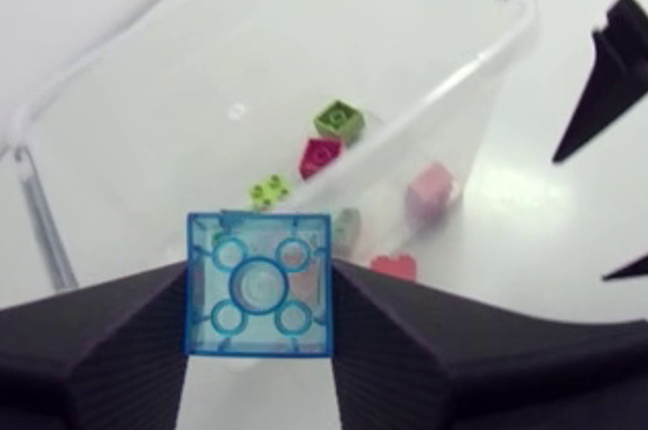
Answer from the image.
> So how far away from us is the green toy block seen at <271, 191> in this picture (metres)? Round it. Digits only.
0.37
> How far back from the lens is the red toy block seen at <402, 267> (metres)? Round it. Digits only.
0.29
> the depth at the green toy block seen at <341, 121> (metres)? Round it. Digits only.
0.39
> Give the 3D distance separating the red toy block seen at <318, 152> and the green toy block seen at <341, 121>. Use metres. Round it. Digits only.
0.04
